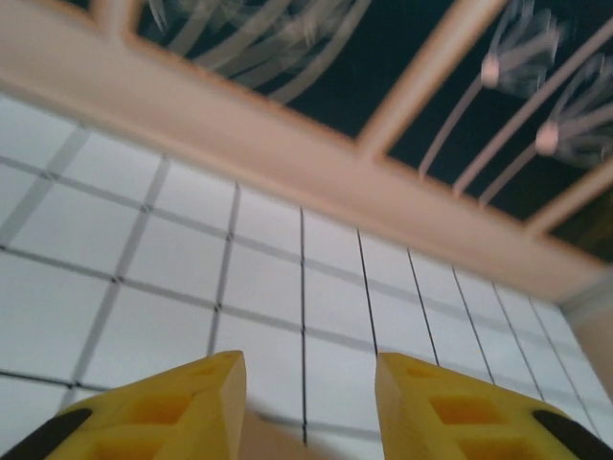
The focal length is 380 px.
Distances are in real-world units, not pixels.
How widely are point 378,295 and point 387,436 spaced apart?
450mm

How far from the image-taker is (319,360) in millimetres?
409

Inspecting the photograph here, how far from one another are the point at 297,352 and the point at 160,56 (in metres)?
0.375

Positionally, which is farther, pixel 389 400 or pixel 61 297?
pixel 61 297

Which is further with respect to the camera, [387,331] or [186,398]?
[387,331]

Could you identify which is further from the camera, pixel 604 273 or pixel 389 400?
pixel 604 273

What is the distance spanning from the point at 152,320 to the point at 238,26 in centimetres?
32.9

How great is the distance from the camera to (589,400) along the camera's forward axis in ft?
2.007

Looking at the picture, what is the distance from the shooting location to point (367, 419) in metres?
0.391

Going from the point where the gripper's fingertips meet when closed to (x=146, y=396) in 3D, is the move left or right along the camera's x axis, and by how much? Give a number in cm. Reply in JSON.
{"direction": "left", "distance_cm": 3.1}

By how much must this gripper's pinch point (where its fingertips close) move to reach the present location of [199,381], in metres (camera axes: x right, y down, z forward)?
(-0.022, -0.005, -0.019)

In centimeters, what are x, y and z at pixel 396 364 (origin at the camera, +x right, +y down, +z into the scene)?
(2.0, 2.9, 8.2)

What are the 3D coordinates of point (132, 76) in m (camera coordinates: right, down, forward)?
(-0.210, -0.190, 0.458)

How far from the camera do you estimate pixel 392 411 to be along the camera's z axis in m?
0.080

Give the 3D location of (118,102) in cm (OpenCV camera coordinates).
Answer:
(-23.8, -16.6, 48.0)

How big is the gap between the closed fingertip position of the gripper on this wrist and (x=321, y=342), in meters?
0.345

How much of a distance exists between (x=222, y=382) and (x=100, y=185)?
41.0 centimetres

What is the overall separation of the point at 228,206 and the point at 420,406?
44.9 centimetres

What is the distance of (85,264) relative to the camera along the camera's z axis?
0.352 meters

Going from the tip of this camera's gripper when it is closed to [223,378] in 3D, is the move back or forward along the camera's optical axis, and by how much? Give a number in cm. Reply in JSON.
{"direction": "back", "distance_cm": 1.8}

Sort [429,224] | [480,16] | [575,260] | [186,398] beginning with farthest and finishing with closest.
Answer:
[575,260]
[429,224]
[480,16]
[186,398]

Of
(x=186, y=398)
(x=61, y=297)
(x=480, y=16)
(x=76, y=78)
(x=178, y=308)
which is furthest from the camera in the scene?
(x=76, y=78)

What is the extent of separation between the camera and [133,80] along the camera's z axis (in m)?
0.462

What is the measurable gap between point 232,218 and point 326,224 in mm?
152

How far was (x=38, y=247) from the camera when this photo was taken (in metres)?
0.339

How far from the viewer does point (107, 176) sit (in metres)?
0.429

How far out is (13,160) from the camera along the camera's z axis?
1.259ft
